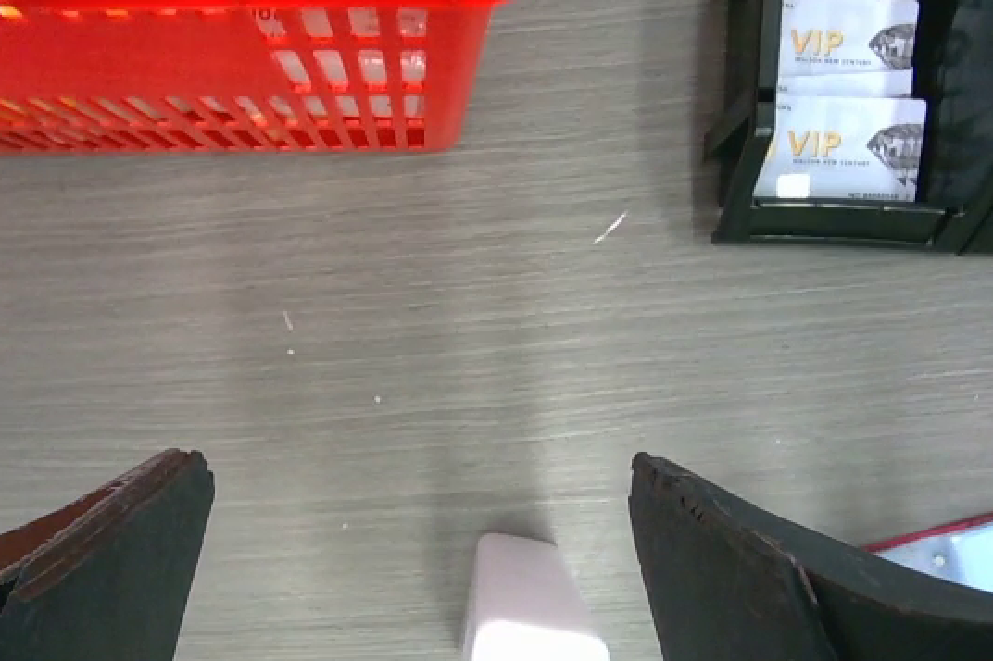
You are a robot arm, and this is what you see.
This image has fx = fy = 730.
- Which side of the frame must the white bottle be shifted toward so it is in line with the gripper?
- left
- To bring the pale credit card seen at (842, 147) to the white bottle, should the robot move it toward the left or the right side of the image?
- left
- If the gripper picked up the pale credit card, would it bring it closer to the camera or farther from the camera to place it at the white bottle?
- closer
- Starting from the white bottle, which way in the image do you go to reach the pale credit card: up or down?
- up
